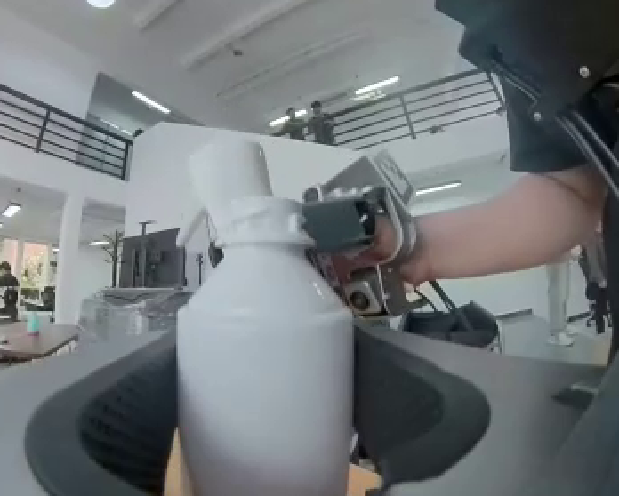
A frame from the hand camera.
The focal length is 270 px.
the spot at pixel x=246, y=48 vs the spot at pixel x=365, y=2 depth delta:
1.04 m
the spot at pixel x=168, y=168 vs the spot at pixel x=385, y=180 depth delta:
4.22 m
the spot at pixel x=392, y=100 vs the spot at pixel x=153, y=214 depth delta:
1.03 m
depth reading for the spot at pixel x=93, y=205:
4.57 m
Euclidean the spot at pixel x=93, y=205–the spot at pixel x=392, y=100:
7.13 m
